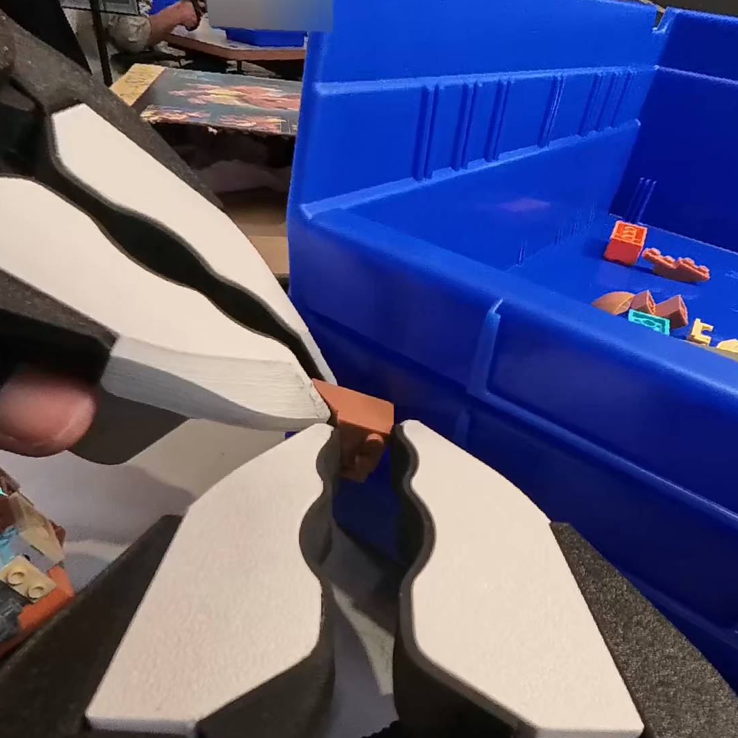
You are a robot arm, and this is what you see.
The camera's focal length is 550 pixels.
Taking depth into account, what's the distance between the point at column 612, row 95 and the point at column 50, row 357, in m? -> 0.293 m
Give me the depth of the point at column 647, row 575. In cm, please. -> 12.0 cm
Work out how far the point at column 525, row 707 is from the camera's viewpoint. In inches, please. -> 2.3 in
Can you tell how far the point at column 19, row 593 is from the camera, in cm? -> 14.8 cm
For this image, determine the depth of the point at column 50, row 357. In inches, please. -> 4.3 in
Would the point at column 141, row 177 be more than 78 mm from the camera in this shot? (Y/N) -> Y
